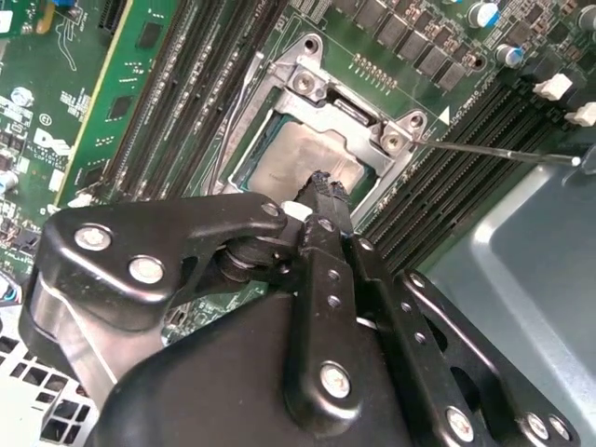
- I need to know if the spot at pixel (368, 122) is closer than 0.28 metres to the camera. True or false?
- true
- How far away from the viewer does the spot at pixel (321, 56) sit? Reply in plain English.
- Estimated at 0.15 metres.
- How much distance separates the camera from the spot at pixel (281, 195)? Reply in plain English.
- Roughly 0.17 metres.
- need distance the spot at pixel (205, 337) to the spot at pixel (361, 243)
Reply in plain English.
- My estimate is 0.07 metres.
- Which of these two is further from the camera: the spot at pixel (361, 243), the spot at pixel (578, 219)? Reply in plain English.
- The spot at pixel (578, 219), by depth.
